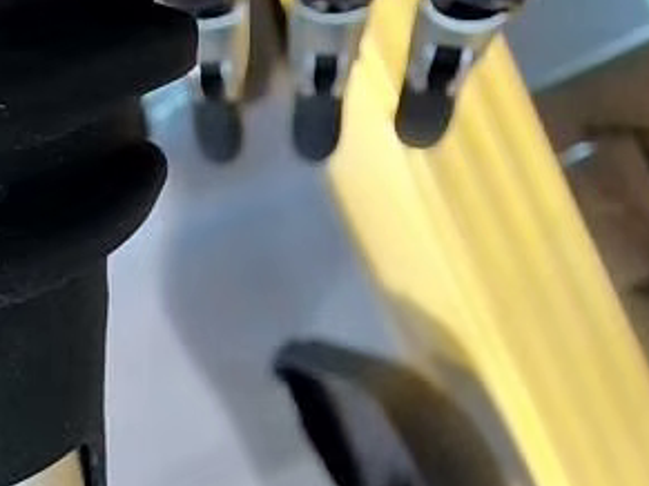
Identify the one closer to the camera: the point at x=320, y=150 or the point at x=556, y=313.
[A] the point at x=556, y=313 [B] the point at x=320, y=150
-> [B]
Of the point at x=103, y=101 and the point at x=500, y=299, which is a longer way from the camera?
[A] the point at x=500, y=299 [B] the point at x=103, y=101
-> [A]
Is the point at x=442, y=61 farther from the camera than the point at x=621, y=224, or is it the other way around?
[A] the point at x=442, y=61 [B] the point at x=621, y=224
-> [B]
What's the camera's distance to the point at x=16, y=393?
[A] 7.2 cm [B] 1.7 cm [C] 14.8 cm [D] 3.5 cm
-> [A]
Between the point at x=621, y=224 and the point at x=442, y=61, what's the distance?
[A] 26.8 cm [B] 40.8 cm
-> [B]
